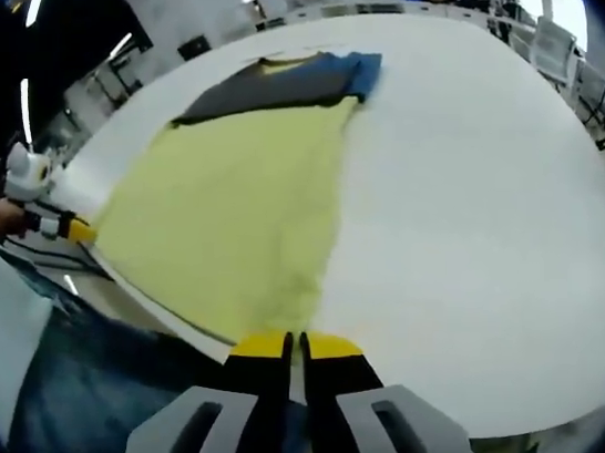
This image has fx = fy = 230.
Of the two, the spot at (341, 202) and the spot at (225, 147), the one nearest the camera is the spot at (341, 202).
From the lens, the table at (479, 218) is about 12 cm away.
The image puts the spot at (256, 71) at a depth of 38 cm.
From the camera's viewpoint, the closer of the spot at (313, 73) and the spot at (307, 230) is the spot at (307, 230).
